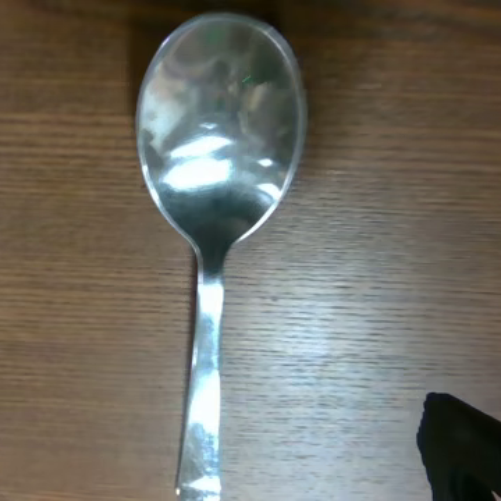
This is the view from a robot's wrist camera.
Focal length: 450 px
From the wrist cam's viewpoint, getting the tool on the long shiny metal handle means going down.
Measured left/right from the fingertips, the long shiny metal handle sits 2 millimeters right.
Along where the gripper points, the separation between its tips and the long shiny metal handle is 55 millimeters.
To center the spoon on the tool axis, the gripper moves 5 millimeters right and 55 millimeters up.
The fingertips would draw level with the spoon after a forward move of 37 millimeters.
